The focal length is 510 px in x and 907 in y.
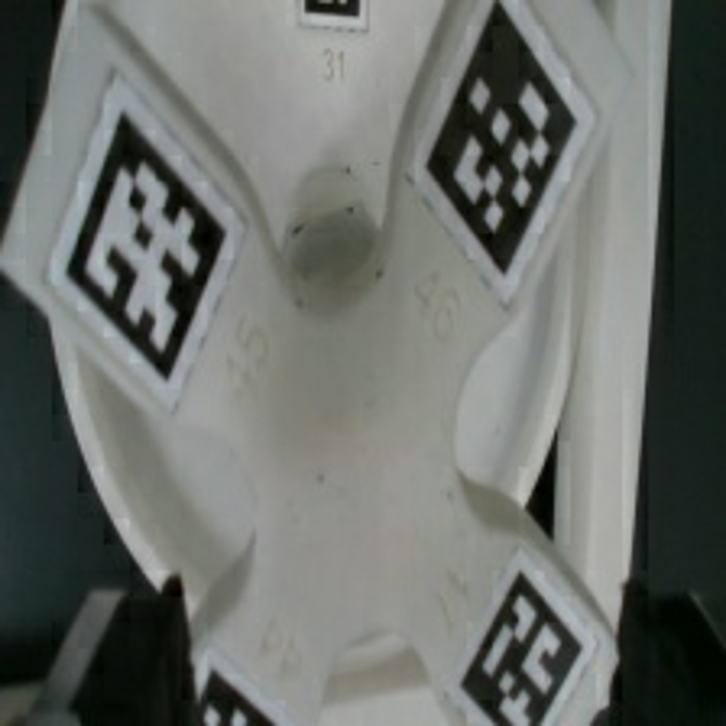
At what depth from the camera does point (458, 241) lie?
0.095m

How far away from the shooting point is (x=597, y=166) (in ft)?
0.647

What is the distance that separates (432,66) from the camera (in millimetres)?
89

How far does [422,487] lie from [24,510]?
191mm

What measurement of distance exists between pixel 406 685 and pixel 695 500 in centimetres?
15.3

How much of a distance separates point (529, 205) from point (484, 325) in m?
0.015

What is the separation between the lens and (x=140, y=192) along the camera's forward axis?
8.7 centimetres

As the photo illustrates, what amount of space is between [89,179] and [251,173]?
4.49 inches

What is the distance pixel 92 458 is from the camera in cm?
19.7

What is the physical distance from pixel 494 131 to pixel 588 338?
0.137 metres

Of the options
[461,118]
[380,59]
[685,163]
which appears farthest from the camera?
[685,163]

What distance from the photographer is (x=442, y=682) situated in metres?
0.112

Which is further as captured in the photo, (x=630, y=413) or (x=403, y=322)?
(x=630, y=413)

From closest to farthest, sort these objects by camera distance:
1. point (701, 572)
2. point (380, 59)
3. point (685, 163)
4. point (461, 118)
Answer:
point (461, 118) < point (380, 59) < point (685, 163) < point (701, 572)

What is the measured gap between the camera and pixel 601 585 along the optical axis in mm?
223

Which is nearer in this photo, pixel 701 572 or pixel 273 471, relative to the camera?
pixel 273 471

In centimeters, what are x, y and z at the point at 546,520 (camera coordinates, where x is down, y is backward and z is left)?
(4.4, -24.7, -8.6)

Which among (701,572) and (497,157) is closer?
(497,157)

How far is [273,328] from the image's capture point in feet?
0.308

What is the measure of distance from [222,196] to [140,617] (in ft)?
0.132

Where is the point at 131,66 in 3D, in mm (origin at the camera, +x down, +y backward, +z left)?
(-27, -84, 39)

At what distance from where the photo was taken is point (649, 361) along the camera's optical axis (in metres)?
0.237

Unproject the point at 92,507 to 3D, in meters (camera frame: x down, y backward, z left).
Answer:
(0.036, -0.217, 0.117)
